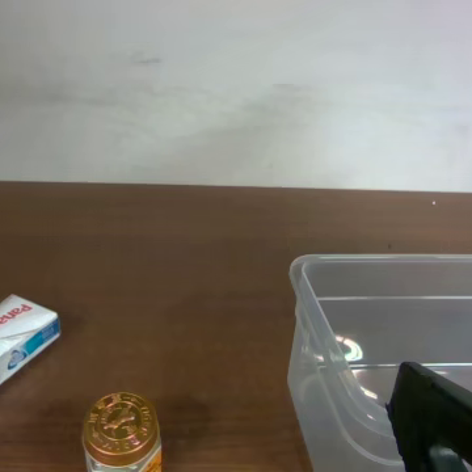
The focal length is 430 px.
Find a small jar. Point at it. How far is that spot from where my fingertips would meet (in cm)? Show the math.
Where the fingertips would meet: at (186, 387), depth ≈ 9.5 cm
Small jar: at (119, 437), depth ≈ 21.8 cm
Forward = object depth − fingertip depth = 21.8 − 9.5 = 12.3 cm
Right of the fingertips ≈ -3.6 cm
Down from the fingertips ≈ 6.9 cm
Distance = √(forward² + right² + down²) = √(12.3² + (-3.6)² + 6.9²) = 14.6 cm
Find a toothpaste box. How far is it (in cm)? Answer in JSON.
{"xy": [12, 333], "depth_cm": 31.2}
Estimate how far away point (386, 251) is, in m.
0.498
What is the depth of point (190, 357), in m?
0.337
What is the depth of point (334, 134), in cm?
61.8
